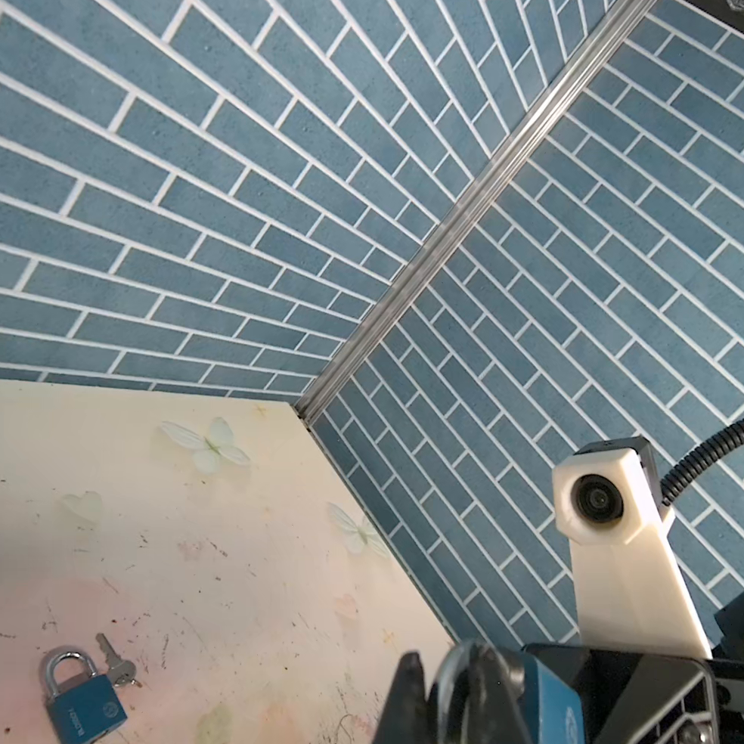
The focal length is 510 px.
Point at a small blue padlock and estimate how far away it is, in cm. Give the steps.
Position in the image: (88, 712)
Edge pixels: (57, 650), (98, 739)
Apparent span = √((98 − 57)² + (739 − 650)²) = 98 px
Actual span ≈ 6.7 cm
Distance from the camera = focal length × actual span ÷ apparent span = 510 × 6.7 ÷ 98 = 34.9 cm
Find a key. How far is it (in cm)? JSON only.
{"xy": [118, 668], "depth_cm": 38.7}
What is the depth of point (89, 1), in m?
0.35
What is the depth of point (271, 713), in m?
0.45
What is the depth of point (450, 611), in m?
0.80
